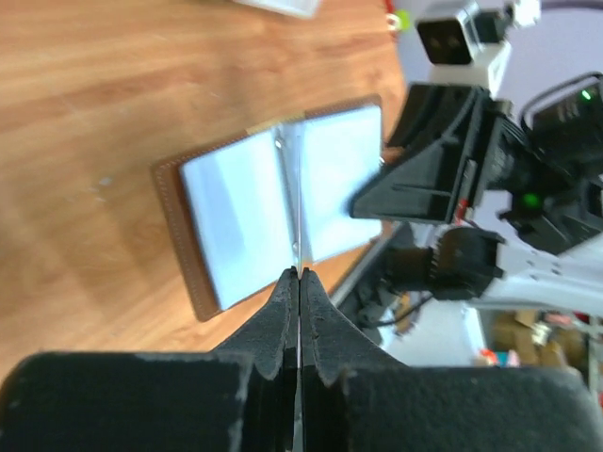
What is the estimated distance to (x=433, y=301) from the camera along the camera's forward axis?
730mm

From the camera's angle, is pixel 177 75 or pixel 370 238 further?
pixel 177 75

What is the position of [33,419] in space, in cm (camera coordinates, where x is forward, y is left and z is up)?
(3.1, 2.1, -1.5)

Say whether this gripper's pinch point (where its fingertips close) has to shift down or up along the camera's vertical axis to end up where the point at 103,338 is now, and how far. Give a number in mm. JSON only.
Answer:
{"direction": "down", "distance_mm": 55}

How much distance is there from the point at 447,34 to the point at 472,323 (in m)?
0.753

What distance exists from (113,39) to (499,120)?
11.03 inches

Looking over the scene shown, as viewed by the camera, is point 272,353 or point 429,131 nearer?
point 272,353

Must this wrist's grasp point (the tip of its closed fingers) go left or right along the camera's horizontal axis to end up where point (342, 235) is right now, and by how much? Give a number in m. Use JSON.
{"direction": "right", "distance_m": 0.029}

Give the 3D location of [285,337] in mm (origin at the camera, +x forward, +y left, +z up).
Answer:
(85, 3, -23)

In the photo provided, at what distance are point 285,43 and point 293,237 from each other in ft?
0.909

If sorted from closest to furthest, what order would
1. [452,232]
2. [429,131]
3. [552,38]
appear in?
[429,131] < [452,232] < [552,38]

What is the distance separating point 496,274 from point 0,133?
482 mm

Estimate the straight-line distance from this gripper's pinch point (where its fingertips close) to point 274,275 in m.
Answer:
0.115

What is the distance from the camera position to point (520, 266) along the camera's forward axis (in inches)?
18.79

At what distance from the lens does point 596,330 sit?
4373 mm

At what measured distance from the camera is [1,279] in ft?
0.738

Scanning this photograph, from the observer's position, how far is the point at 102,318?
26.7 cm

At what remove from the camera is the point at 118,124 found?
0.944 ft

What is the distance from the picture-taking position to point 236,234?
0.236m

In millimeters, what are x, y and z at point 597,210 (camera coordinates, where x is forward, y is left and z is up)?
(368, -272, 14)

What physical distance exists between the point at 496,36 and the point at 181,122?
0.244 meters

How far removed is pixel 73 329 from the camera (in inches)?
9.92

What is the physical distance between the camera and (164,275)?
1.004ft

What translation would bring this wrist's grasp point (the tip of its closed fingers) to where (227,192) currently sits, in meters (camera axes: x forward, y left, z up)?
(0.076, 0.040, 0.037)

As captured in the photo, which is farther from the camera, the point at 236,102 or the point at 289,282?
the point at 236,102

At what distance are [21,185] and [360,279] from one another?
1.266 feet

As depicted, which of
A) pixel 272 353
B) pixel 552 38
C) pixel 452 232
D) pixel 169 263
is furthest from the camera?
pixel 552 38
